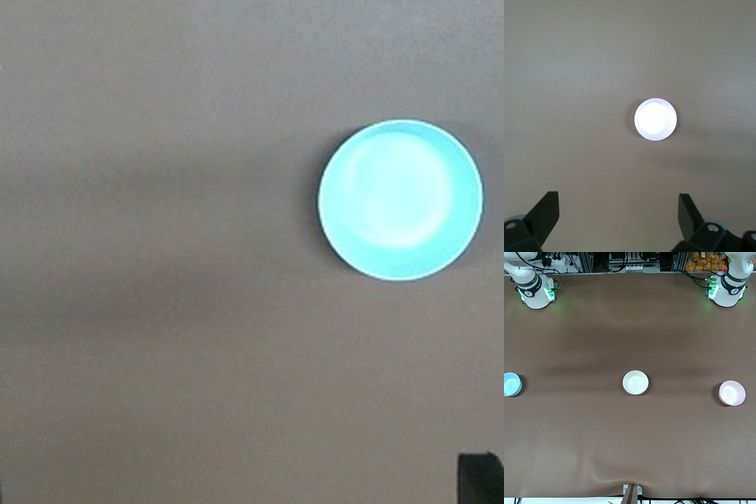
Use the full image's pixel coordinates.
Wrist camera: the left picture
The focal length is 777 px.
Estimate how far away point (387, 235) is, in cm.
61.0
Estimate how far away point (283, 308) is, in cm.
63.2
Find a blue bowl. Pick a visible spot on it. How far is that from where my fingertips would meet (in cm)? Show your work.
Where the fingertips would meet: pixel (230, 468), depth: about 16.4 cm
Blue bowl: pixel (400, 203), depth: about 60.6 cm
Forward = object depth - fingertip depth = 60.6 - 16.4 = 44.2 cm
Right of the fingertips: about 10.4 cm
Down from the fingertips: about -4.7 cm
Distance = sqrt(forward^2 + right^2 + down^2) = sqrt(44.2^2 + 10.4^2 + (-4.7)^2) = 45.6 cm
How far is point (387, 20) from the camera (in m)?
0.59
